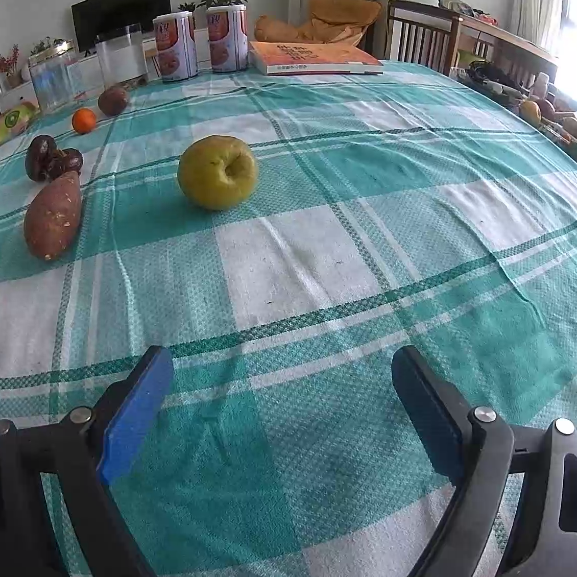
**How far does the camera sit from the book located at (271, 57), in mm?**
422 mm

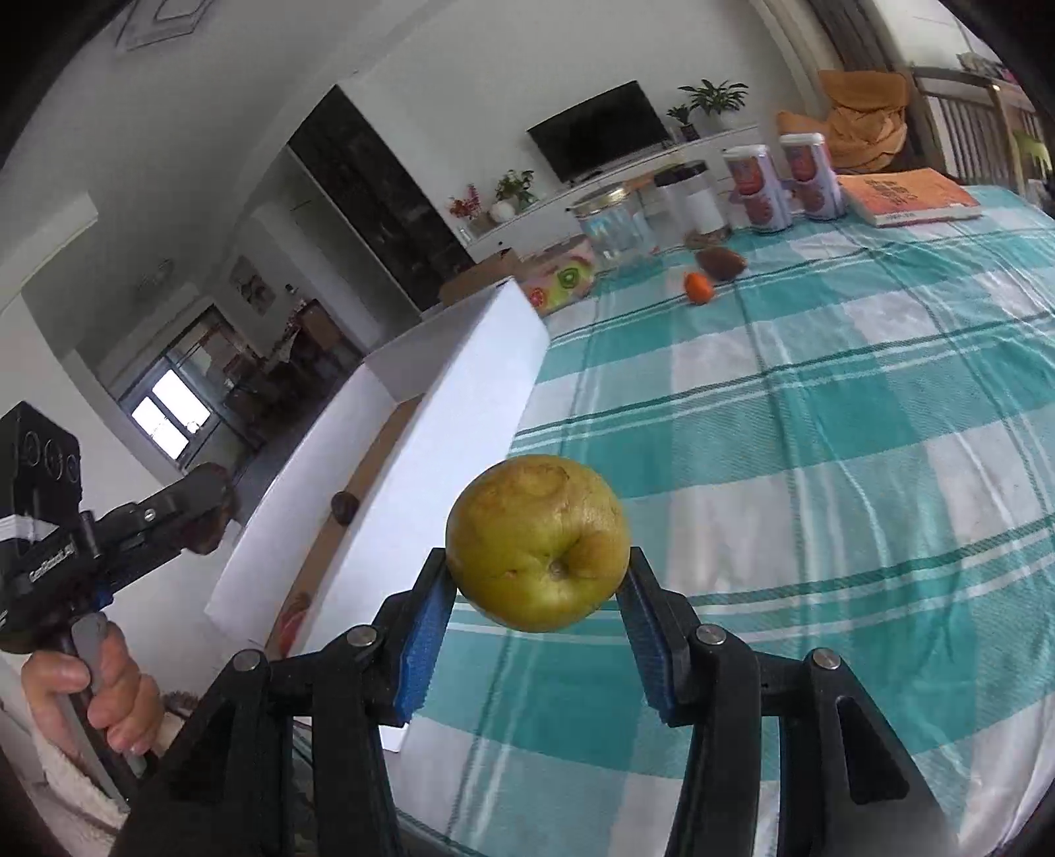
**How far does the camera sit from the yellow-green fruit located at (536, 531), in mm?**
90 mm

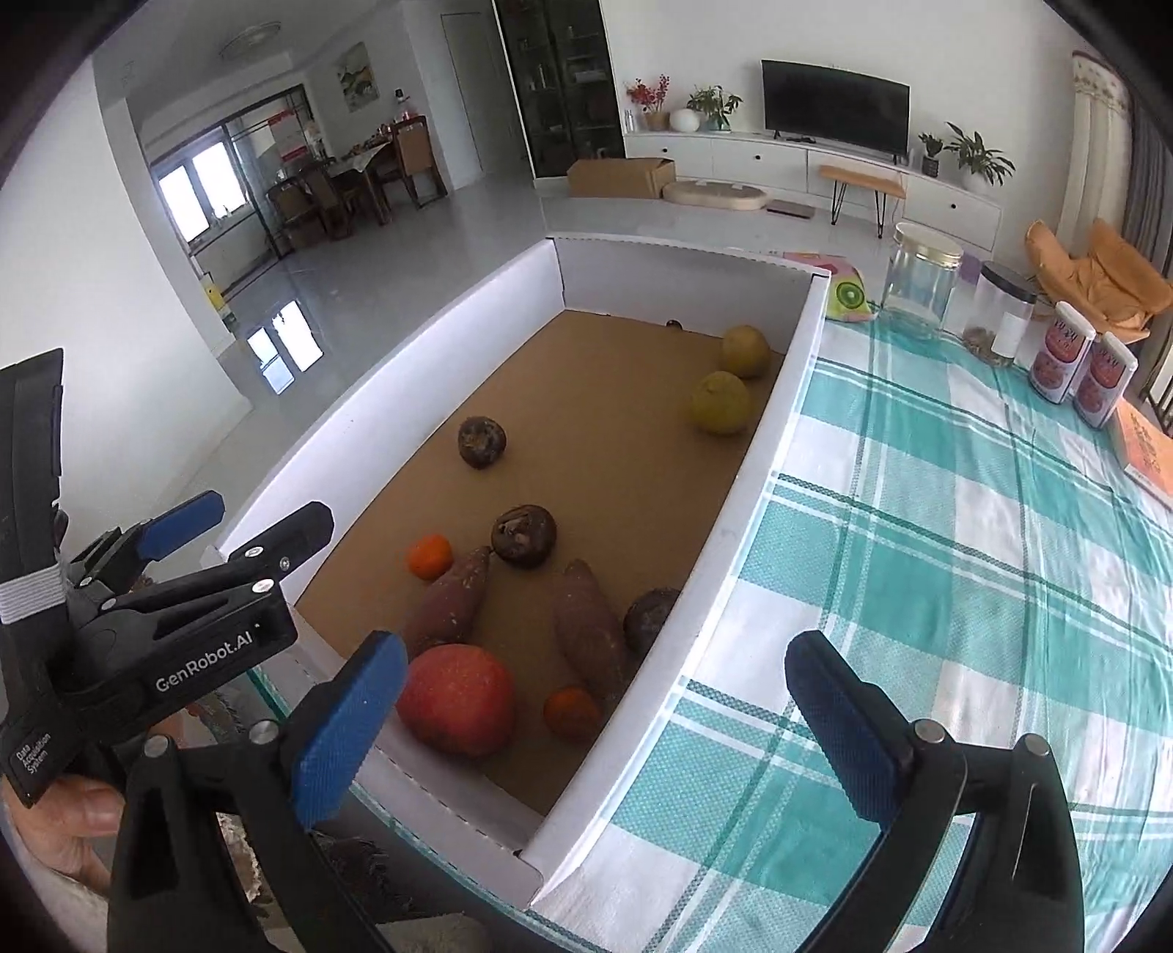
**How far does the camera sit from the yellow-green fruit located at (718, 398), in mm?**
328 mm

